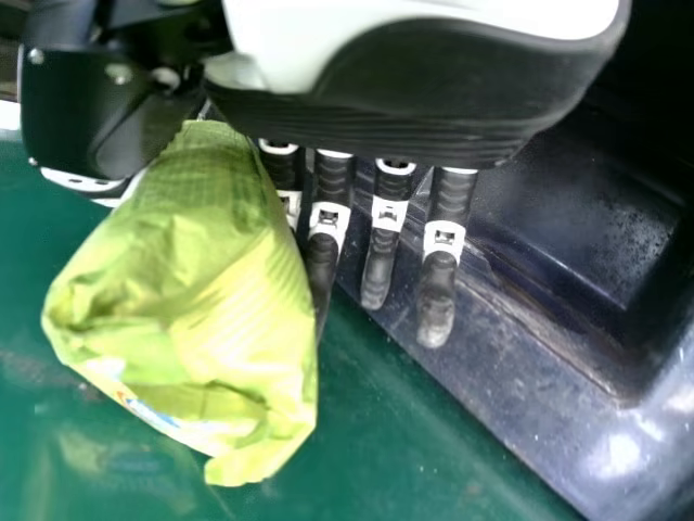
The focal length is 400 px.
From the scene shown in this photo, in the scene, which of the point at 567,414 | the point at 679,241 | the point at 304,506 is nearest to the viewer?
the point at 304,506

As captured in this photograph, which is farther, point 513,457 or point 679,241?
point 679,241

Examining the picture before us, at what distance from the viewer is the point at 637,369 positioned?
10.2cm

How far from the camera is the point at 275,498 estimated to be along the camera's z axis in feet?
0.255

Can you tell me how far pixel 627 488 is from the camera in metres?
0.092

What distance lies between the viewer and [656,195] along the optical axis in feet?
1.122

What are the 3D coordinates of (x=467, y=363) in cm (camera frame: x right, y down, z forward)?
(3.9, 4.7, 14.0)

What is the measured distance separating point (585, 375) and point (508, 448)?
38mm

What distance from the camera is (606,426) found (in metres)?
0.103

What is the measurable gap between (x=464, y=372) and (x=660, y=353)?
71 millimetres

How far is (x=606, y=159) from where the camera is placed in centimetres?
38.2

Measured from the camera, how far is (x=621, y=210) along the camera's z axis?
0.367m

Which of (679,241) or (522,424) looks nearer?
(522,424)

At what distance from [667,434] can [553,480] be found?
0.042 meters

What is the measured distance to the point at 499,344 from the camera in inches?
5.25

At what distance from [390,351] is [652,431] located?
0.104 meters

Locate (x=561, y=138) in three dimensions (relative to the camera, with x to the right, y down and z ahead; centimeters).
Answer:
(23.3, -11.4, 42.2)

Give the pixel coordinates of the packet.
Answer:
(201, 315)
